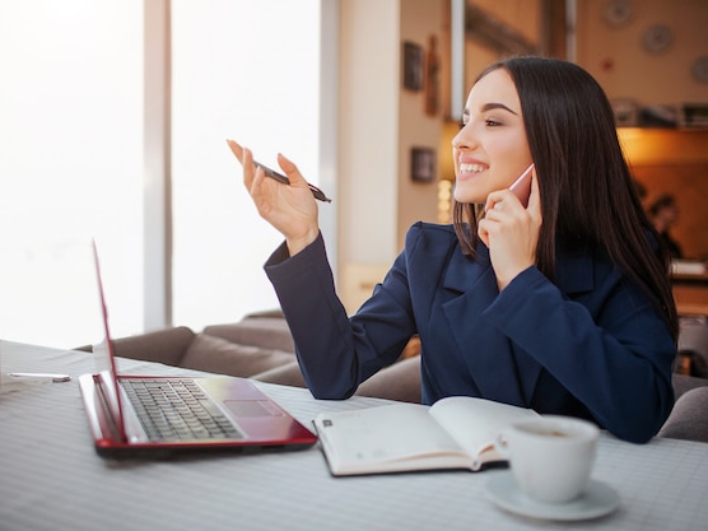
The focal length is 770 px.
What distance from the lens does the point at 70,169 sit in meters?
3.41

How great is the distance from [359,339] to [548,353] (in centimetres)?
42

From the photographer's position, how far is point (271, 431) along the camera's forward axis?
998 mm

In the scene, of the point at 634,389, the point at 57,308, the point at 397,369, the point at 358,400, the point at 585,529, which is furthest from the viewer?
the point at 57,308

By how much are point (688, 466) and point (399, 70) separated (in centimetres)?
426

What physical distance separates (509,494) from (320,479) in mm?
215

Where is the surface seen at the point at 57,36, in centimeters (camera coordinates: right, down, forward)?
(-127, -98, 330)

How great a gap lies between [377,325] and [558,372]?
436 mm

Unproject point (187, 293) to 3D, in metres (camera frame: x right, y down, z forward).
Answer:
(-0.90, 0.15, 4.15)

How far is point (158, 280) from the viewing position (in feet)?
12.9

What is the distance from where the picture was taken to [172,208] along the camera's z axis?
398cm

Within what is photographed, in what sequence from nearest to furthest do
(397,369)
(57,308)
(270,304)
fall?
1. (397,369)
2. (57,308)
3. (270,304)

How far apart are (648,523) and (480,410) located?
1.03ft

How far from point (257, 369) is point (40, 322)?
4.16ft

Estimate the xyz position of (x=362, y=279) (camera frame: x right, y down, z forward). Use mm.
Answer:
(54, 92, 5055)

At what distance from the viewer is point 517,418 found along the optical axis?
1020 millimetres

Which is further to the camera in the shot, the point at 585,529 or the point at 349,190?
the point at 349,190

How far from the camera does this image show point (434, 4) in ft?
17.6

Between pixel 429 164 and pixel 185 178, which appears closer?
pixel 185 178

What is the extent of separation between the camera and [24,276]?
3213mm

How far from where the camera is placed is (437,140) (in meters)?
5.46

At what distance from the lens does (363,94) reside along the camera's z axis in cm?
506

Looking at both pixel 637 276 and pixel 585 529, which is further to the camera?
pixel 637 276
